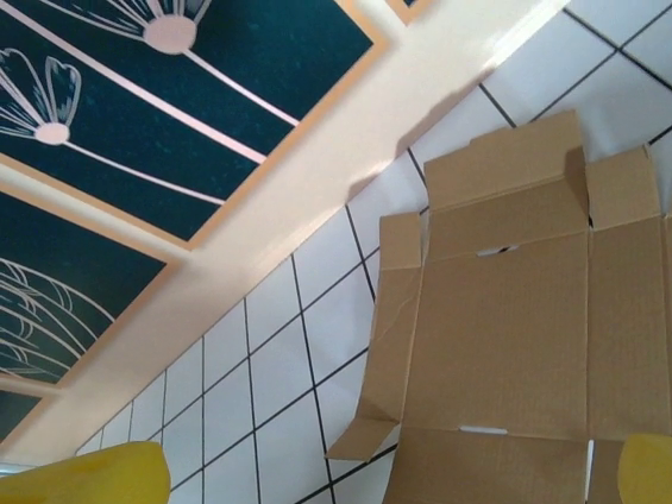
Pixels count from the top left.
Query: Are the gripper fingertips closer than 10 centimetres to the cardboard at (x=545, y=333)? Yes or no?
Result: No
